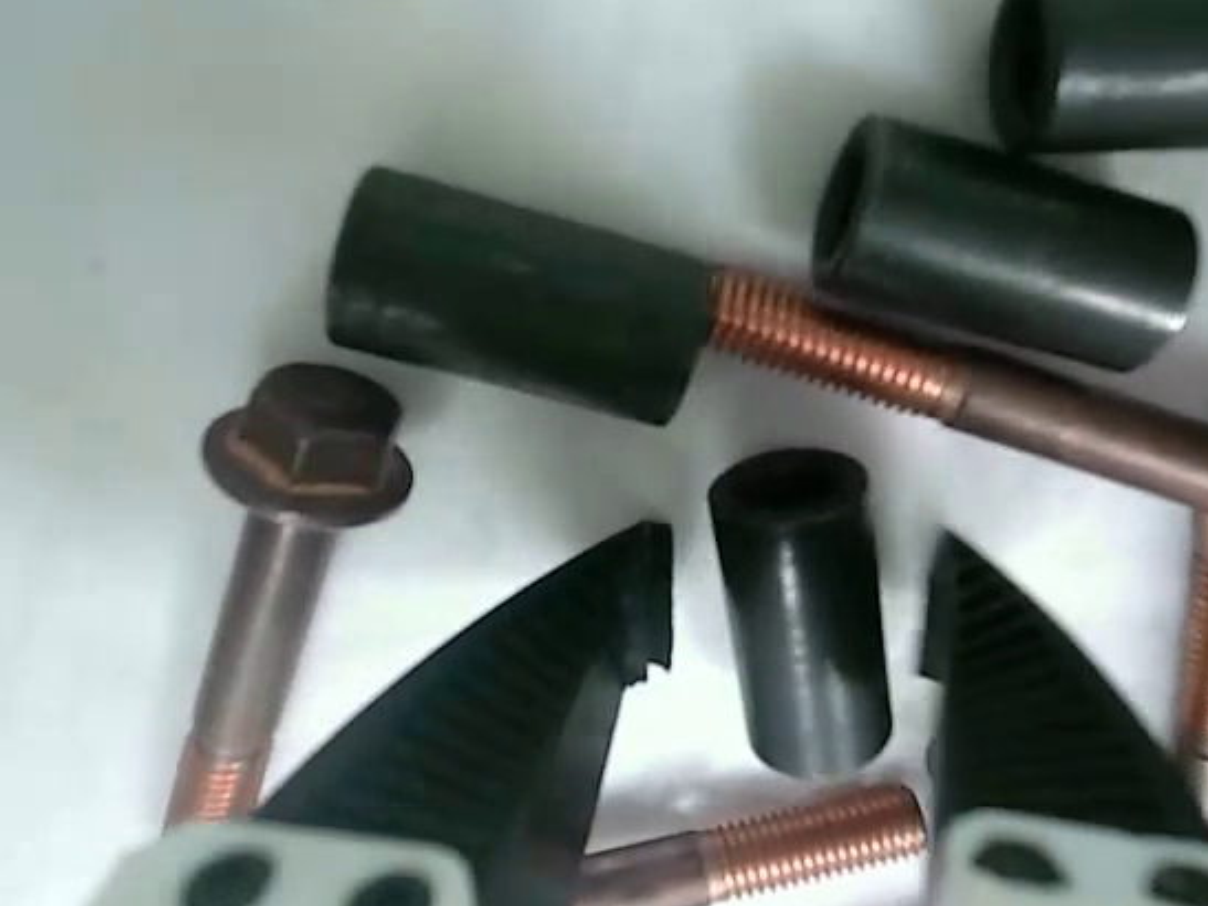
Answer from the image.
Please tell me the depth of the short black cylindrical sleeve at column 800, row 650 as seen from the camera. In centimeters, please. 10.5cm
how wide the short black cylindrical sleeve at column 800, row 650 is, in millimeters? 17mm
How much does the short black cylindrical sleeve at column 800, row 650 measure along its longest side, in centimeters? 3.7cm
